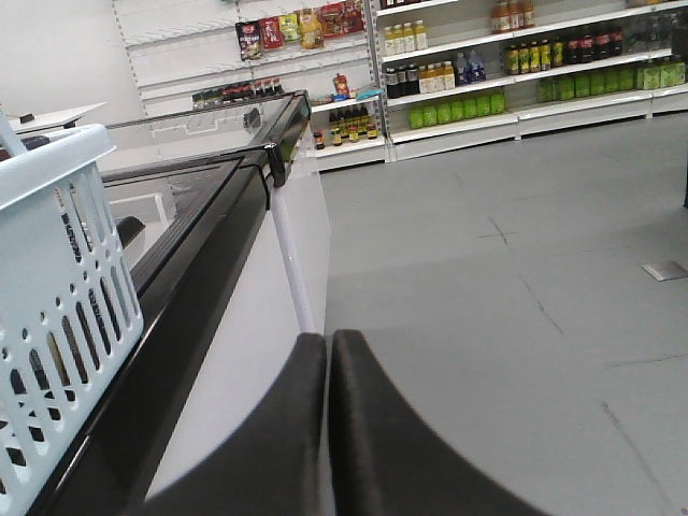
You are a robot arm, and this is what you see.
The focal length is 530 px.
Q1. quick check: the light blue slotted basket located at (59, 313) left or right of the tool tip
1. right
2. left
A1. 2

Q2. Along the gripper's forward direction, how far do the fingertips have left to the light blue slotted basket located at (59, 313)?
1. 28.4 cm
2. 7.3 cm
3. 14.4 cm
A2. 3

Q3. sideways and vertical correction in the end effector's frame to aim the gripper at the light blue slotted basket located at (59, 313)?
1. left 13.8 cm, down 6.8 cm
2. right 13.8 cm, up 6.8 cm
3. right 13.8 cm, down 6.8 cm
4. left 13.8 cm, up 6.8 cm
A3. 1

